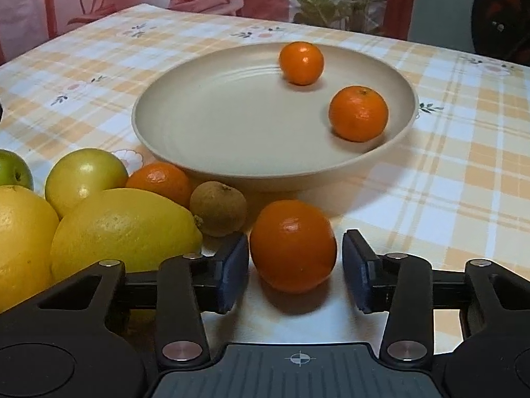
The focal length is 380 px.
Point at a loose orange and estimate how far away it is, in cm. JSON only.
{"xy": [293, 245], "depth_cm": 12.7}
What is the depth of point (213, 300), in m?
0.093
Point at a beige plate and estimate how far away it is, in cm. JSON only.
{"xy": [211, 124], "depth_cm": 26.8}
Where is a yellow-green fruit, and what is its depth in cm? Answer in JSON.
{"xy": [86, 173], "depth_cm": 16.4}
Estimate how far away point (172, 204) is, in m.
0.142
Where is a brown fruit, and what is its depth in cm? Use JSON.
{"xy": [217, 207], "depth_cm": 17.3}
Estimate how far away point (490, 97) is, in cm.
30.7
